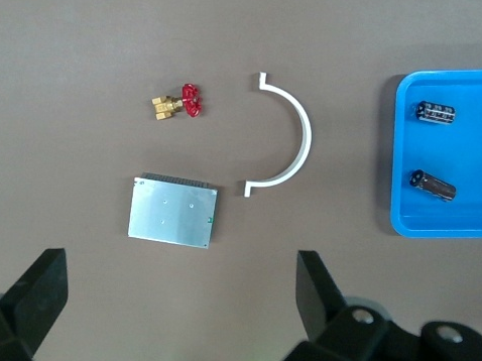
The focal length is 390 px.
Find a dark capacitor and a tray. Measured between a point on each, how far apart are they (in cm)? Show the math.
Dark capacitor: pixel (420, 179), depth ~ 60.4 cm
Tray: pixel (466, 152), depth ~ 62.1 cm
Gap in the image plane ~ 9.3 cm
Depth gap = 62.1 - 60.4 = 1.7 cm
Total distance = sqrt(gap in the image plane**2 + depth gap**2) = sqrt(9.3**2 + 1.7**2) = 9.5 cm
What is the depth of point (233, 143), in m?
0.63
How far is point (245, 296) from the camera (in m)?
0.66
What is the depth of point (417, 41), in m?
0.60
